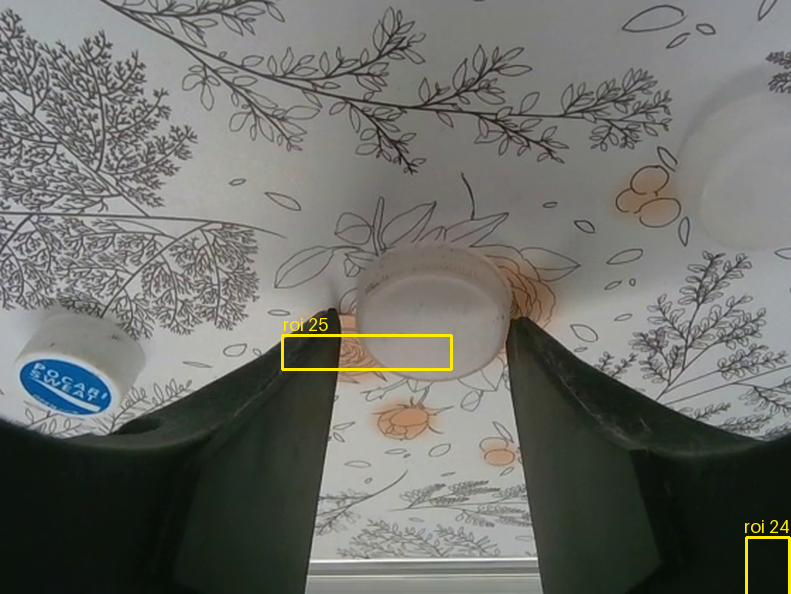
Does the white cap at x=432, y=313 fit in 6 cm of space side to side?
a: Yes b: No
a
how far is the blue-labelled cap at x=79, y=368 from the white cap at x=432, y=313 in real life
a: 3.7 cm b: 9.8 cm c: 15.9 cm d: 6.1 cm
b
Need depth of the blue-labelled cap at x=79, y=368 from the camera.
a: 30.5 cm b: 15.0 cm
b
